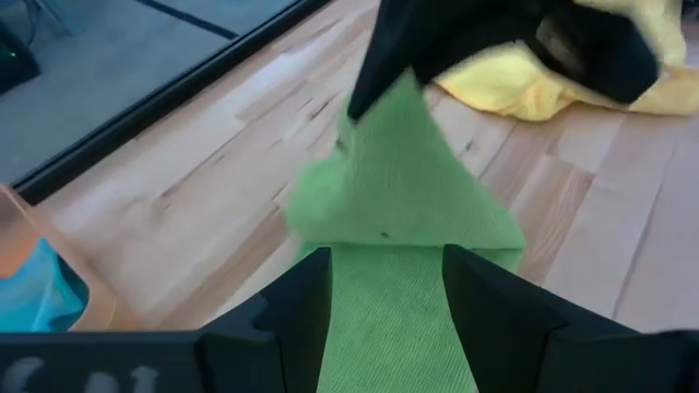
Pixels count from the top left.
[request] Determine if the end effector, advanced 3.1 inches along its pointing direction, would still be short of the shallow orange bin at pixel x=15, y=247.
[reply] Yep.
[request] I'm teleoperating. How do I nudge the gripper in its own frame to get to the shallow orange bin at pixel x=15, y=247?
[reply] Left by 11.8 inches, then down by 3.3 inches, then forward by 6.7 inches.
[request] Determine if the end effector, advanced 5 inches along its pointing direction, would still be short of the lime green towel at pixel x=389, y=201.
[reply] Nope.
